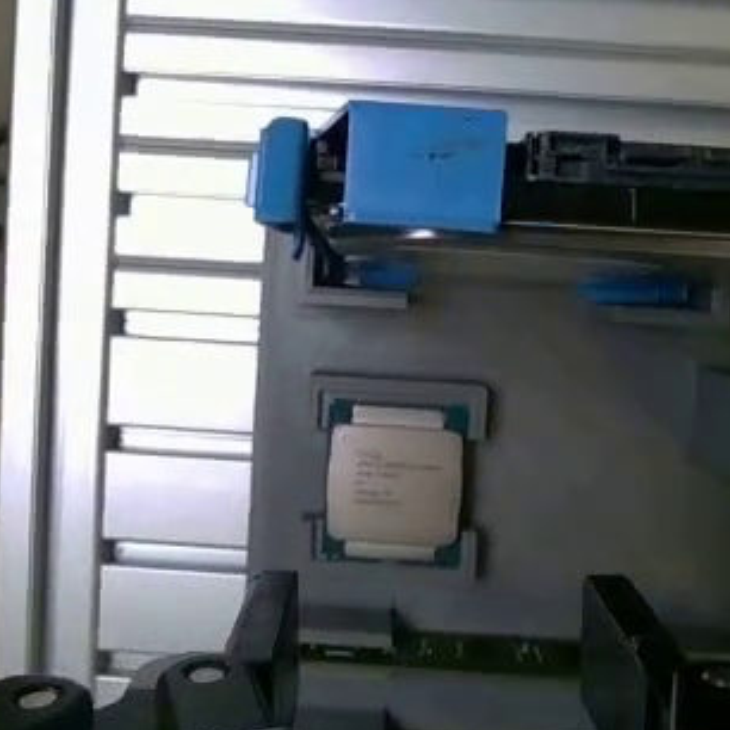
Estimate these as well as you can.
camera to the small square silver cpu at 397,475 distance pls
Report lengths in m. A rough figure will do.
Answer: ~0.29 m
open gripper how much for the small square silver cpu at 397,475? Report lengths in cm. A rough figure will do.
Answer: ~4 cm
